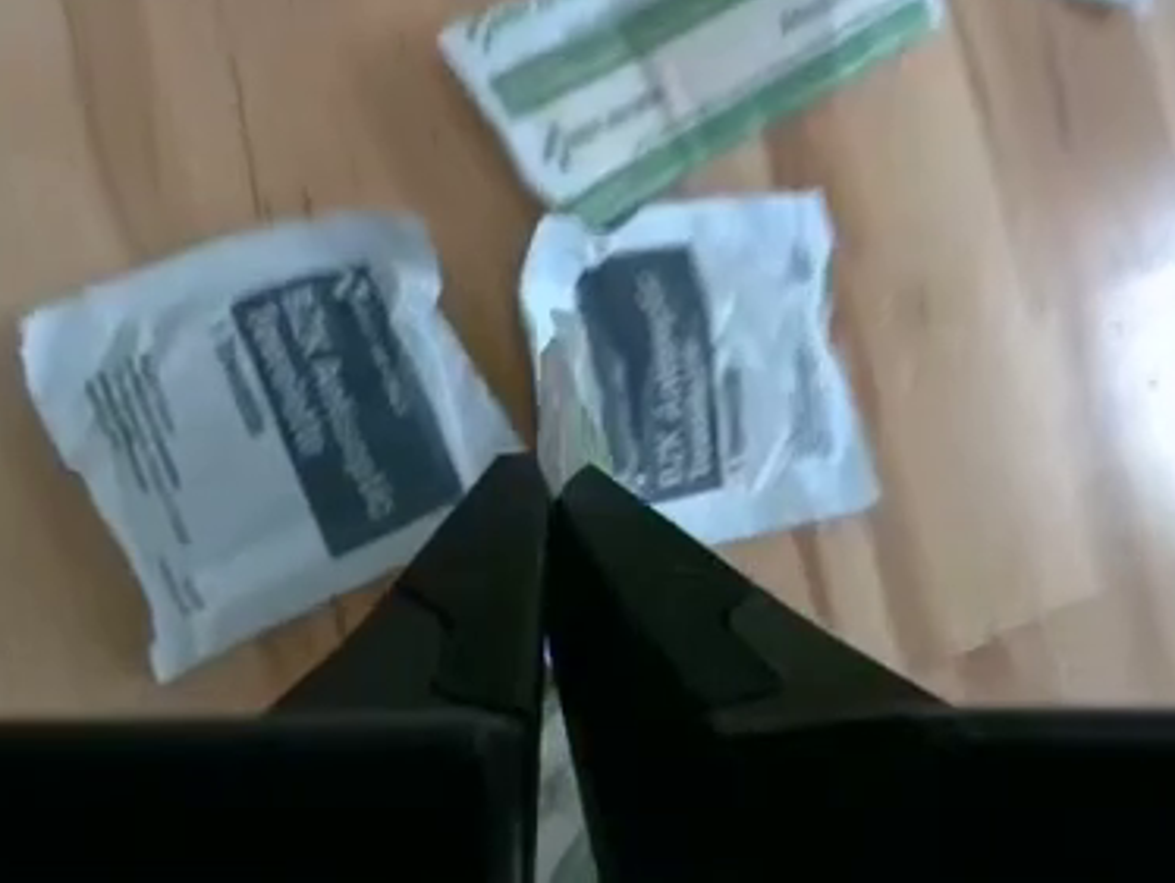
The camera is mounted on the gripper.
Do you know how wide the white packet at 281,428 is? A rough figure will do. ~50 mm
So how far away from us is the green-and-white strip packet at 636,67 in this picture? A rough figure will do. ~153 mm
How far does the camera sit from the white packet at 281,428? A rough figure will do. ~132 mm
